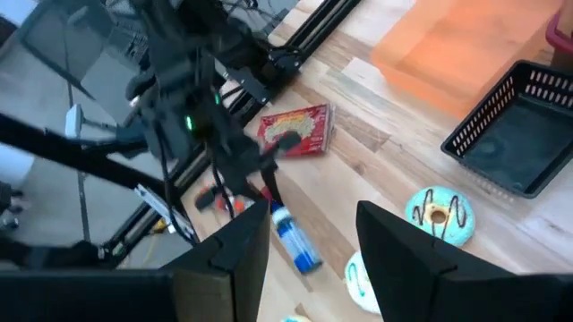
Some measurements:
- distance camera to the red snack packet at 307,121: 57 centimeters
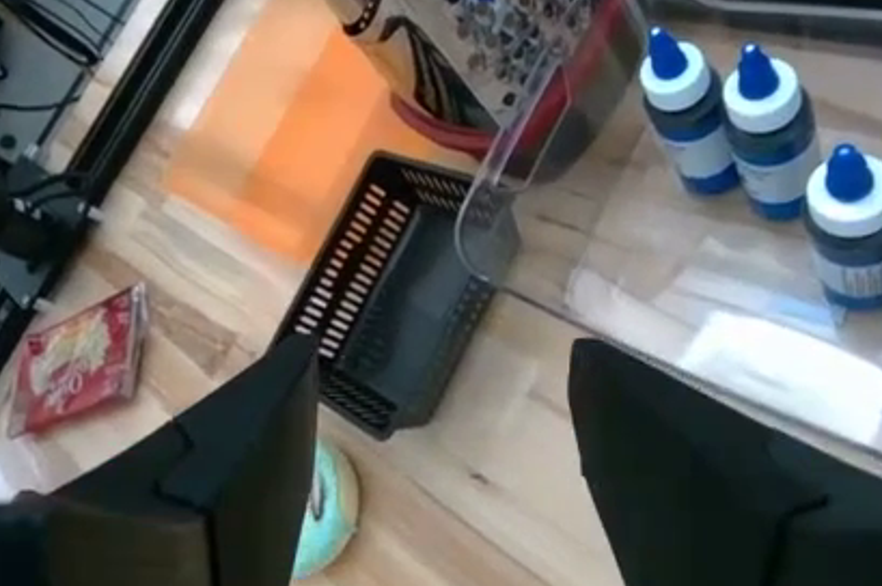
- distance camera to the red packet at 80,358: 63 centimeters
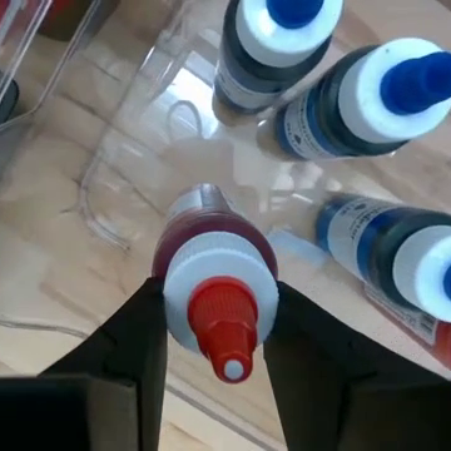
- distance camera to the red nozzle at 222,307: 8 centimeters
